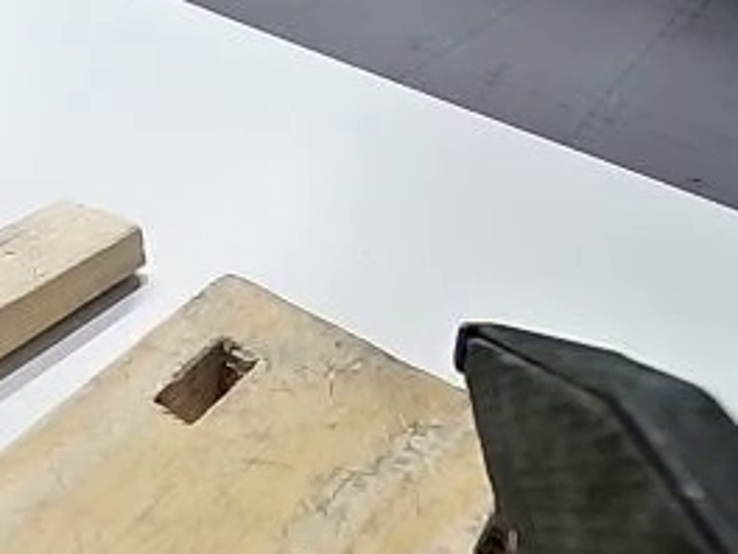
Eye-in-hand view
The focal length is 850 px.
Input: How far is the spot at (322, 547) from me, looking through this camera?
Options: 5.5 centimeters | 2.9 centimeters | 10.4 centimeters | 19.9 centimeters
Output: 19.9 centimeters
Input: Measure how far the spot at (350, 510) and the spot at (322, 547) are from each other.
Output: 1.4 centimeters
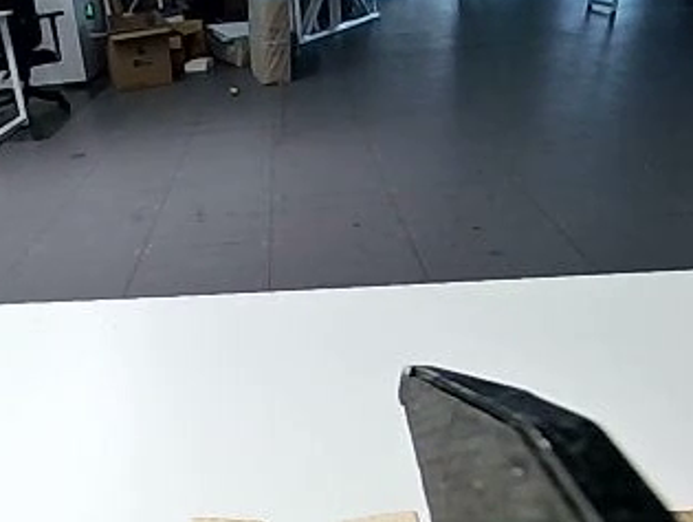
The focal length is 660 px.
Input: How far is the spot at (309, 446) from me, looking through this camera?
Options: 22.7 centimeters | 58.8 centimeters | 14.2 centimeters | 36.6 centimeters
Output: 36.6 centimeters
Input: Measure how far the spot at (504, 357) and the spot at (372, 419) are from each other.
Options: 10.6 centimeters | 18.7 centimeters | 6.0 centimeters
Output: 10.6 centimeters
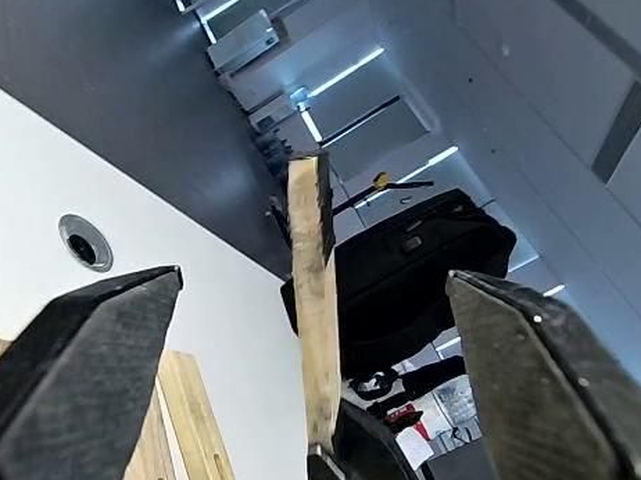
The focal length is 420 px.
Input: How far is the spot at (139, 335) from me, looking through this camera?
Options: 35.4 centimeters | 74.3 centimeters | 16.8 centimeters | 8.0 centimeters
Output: 8.0 centimeters
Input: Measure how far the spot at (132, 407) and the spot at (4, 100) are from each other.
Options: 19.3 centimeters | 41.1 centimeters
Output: 41.1 centimeters
